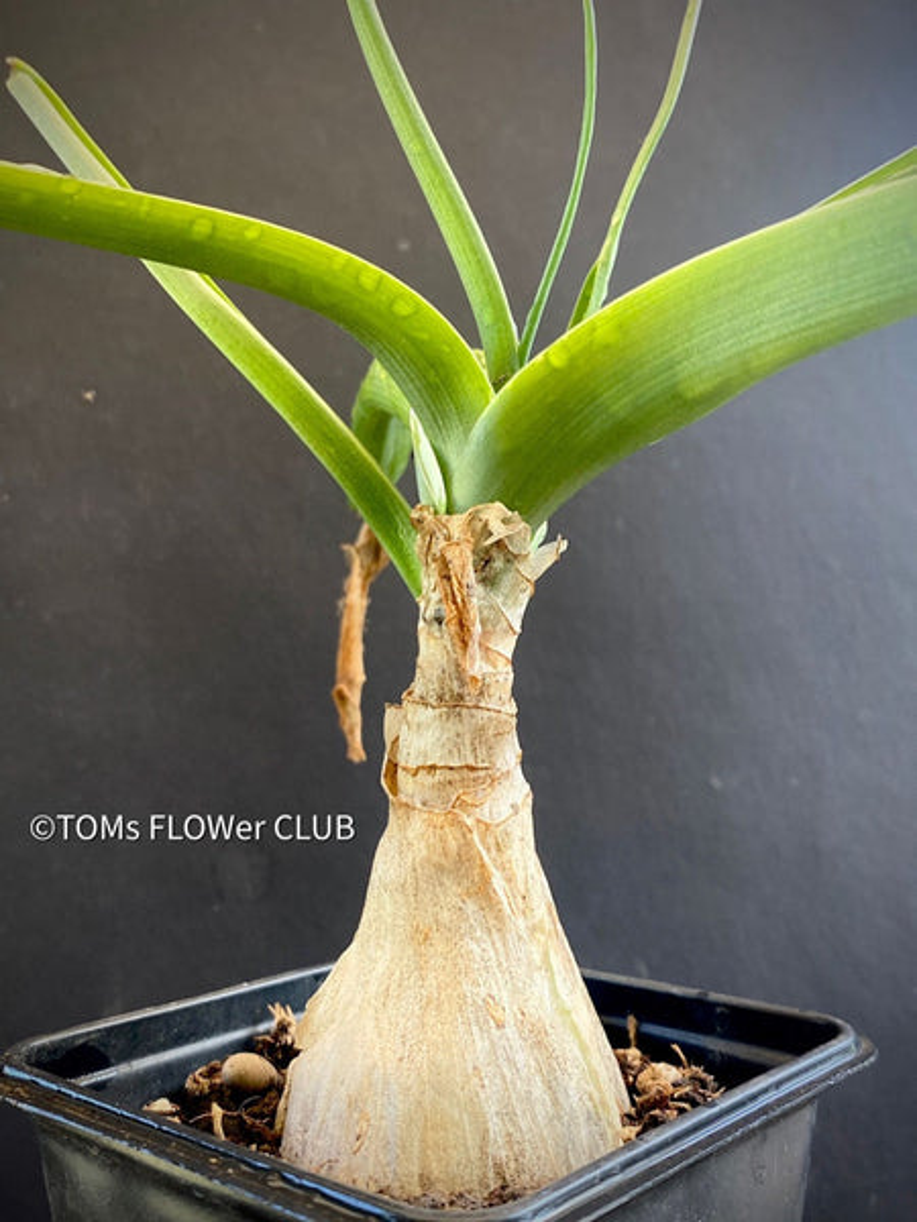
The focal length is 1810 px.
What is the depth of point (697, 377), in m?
0.196
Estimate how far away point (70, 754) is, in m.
0.350
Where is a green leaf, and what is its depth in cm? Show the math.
Pixel: (384, 422)
Endpoints: (373, 361), (396, 481)
Apparent span = sqrt((396 - 373)**2 + (481 - 361)**2) = 122 px
Actual span ~ 1.8 cm
Depth = focal length * actual span / apparent span = 1810 * 1.8 / 122 = 26.7 cm
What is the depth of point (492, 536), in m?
0.206
